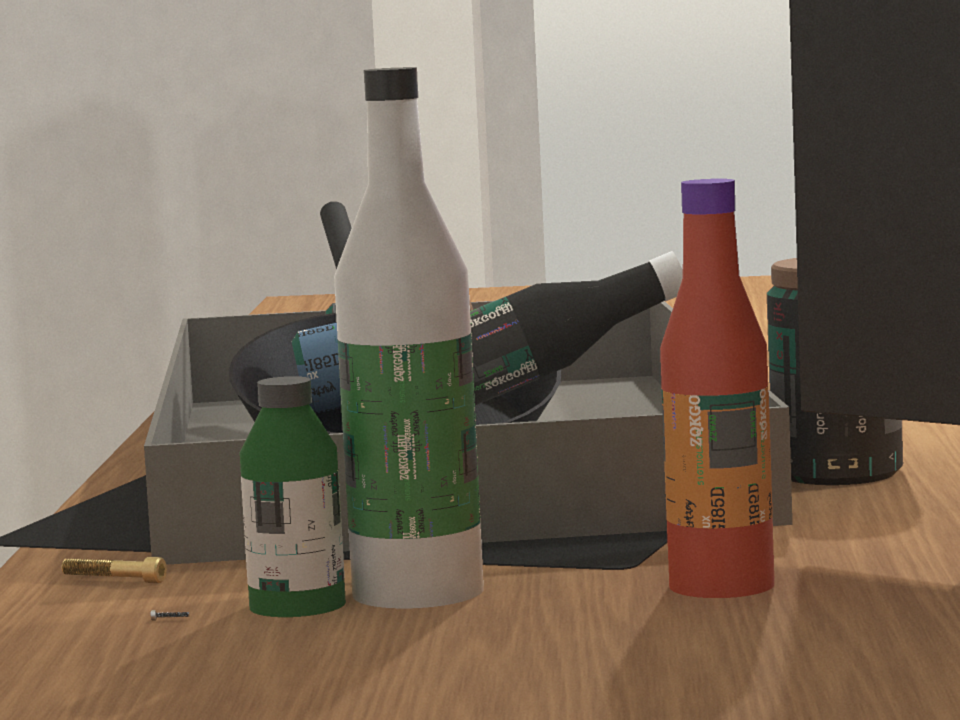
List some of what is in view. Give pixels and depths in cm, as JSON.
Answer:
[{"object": "bolt", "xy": [118, 568], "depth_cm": 154.3}]

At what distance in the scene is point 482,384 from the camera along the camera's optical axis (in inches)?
67.37

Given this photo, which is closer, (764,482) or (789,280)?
(764,482)

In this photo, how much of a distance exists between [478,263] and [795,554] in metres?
2.50

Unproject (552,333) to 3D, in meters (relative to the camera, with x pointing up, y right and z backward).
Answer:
(0.018, 0.048, -1.708)

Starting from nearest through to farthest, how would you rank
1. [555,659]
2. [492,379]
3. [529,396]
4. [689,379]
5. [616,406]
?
1. [555,659]
2. [689,379]
3. [492,379]
4. [529,396]
5. [616,406]

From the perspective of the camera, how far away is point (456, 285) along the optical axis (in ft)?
4.72

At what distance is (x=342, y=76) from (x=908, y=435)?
13.634 feet

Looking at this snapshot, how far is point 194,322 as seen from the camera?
216.4 cm

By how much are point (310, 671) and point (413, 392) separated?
7.21 inches

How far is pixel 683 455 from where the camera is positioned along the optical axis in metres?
1.43

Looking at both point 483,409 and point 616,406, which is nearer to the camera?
point 483,409

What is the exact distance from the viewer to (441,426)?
1.44m

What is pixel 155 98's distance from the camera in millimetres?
5326

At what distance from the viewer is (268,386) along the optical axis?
1.44 m

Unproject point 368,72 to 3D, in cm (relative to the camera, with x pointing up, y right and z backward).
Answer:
(16.0, -6.2, -143.2)

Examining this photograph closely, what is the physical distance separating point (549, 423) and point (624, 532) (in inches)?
3.32

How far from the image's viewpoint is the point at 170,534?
1585 millimetres
